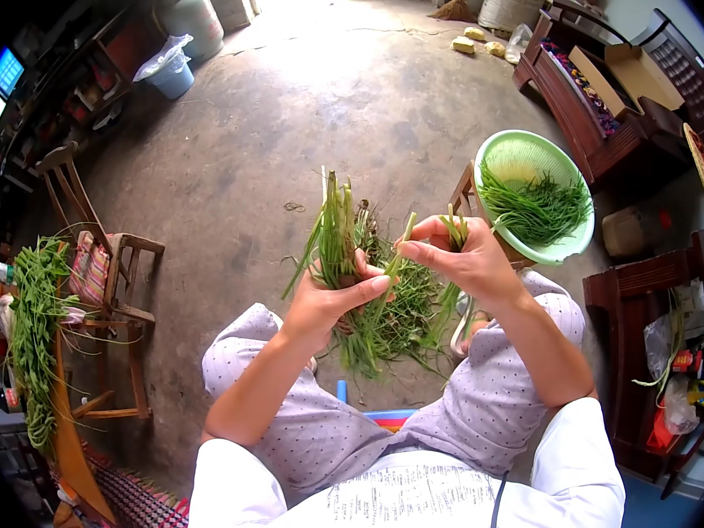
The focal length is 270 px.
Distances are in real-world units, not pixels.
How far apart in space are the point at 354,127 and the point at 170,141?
37.47 inches

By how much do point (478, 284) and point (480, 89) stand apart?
4.160 ft

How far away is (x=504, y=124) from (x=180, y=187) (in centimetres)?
147.3

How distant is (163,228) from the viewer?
3.115 ft

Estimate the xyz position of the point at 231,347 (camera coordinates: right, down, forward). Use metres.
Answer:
(-0.188, 0.129, 0.378)

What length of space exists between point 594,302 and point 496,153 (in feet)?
2.41

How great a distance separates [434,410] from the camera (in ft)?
1.65

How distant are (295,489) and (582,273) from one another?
1.17 metres

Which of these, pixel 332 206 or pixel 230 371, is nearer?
pixel 332 206

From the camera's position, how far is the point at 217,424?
280 mm

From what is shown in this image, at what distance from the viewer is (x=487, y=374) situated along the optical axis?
0.40 metres

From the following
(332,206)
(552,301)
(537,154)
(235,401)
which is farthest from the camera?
(537,154)

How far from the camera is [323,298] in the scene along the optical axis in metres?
0.25

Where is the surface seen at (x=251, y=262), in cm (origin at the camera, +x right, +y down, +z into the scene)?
(-35.2, -0.5, 90.8)

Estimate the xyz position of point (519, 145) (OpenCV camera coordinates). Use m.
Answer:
(0.418, -0.299, 0.537)

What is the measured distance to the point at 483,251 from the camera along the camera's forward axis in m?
0.22

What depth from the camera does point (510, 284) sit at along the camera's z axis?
21.4 centimetres

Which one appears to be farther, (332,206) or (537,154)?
(537,154)

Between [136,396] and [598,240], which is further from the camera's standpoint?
[598,240]

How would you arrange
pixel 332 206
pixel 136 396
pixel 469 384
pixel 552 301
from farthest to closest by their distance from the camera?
pixel 136 396 > pixel 469 384 > pixel 552 301 > pixel 332 206

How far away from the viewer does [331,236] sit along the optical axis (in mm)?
247

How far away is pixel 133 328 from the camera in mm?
815

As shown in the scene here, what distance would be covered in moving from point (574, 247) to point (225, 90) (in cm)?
159.1
